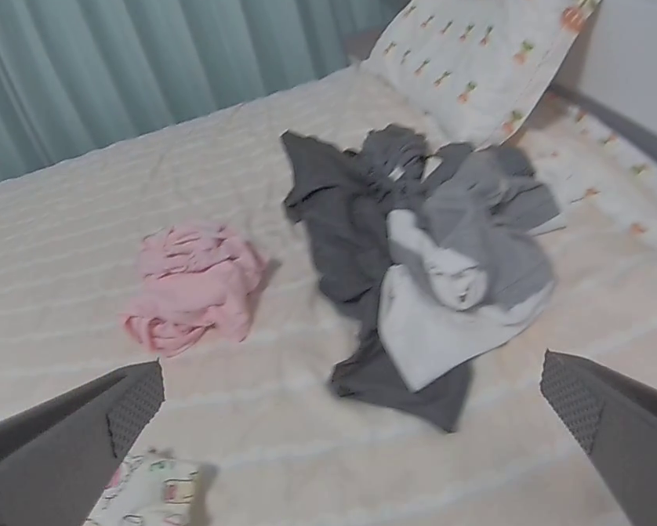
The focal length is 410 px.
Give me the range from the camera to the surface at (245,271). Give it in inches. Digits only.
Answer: 22.0
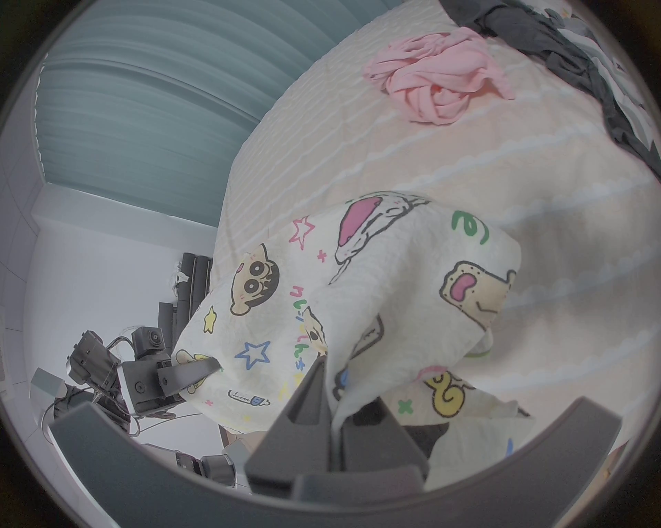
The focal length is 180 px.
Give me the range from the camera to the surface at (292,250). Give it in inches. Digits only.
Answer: 4.8
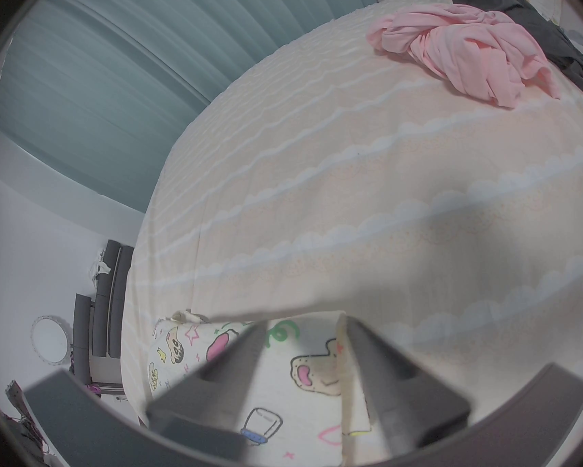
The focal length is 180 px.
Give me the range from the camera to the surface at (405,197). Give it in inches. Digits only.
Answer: 4.5
